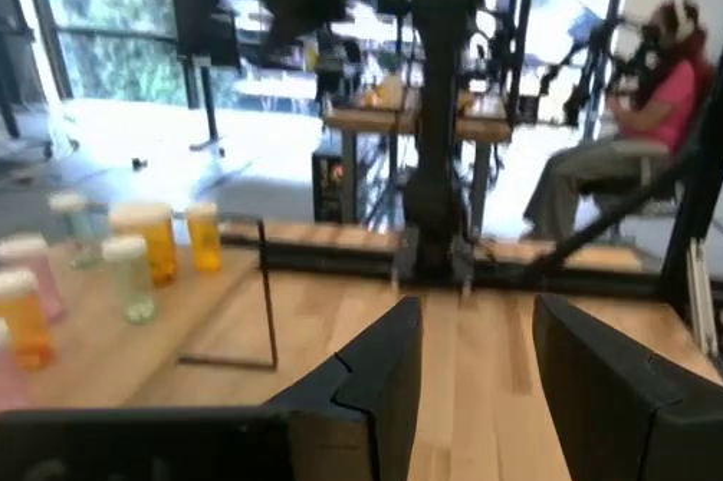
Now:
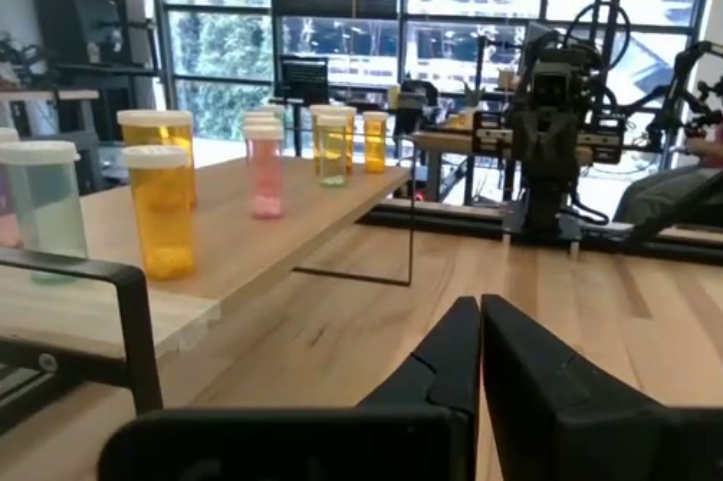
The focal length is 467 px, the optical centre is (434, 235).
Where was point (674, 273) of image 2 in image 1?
hidden
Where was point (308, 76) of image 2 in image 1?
[214, 33]
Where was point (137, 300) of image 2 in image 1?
out of view
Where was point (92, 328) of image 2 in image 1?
out of view
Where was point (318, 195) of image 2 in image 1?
[110, 348]
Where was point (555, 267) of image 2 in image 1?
[442, 322]
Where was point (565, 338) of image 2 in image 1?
[435, 435]
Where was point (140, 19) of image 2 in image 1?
out of view
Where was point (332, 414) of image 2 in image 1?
on the gripper
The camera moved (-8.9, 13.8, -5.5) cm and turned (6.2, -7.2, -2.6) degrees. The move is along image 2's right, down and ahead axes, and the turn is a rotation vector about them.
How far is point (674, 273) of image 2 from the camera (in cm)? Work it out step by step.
Same point in image 1: hidden, so can't triangulate
Depth by eye ≈ 66.9 cm
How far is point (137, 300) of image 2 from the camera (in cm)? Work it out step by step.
Same point in image 1: out of view, so can't triangulate
Depth by eye ≈ 15.6 cm
